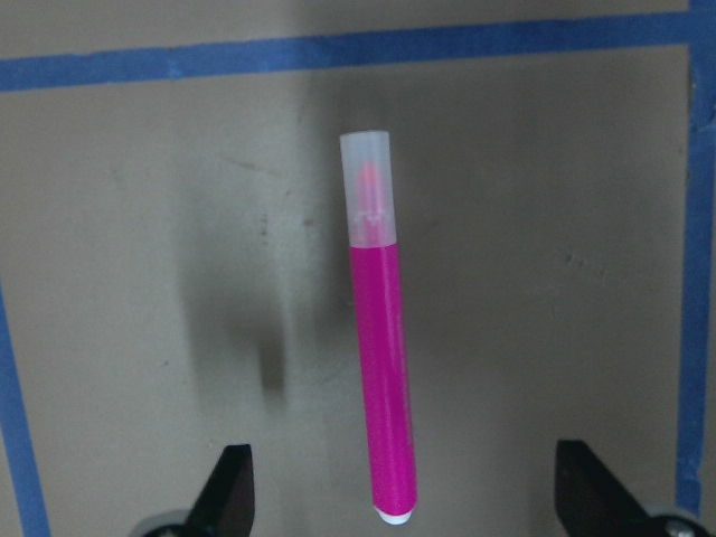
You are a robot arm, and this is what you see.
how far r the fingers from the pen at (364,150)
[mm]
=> approx. 96mm
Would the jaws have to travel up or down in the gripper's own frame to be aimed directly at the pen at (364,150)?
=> up
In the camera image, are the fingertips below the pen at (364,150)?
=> yes
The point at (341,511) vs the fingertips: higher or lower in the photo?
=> lower
